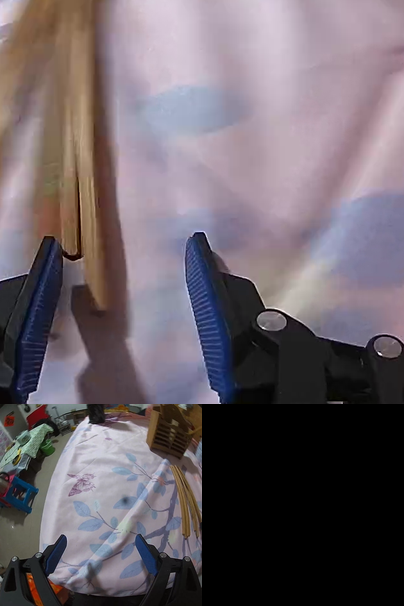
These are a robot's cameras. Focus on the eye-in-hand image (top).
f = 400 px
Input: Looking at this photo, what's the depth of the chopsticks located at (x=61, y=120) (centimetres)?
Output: 15.7 cm.
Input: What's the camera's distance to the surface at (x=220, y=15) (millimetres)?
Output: 181 mm.
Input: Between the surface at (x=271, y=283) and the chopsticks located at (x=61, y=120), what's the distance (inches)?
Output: 4.2 in.
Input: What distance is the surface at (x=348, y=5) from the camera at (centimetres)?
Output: 18.3 cm.
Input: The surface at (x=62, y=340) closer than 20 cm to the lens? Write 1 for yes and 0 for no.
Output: 1
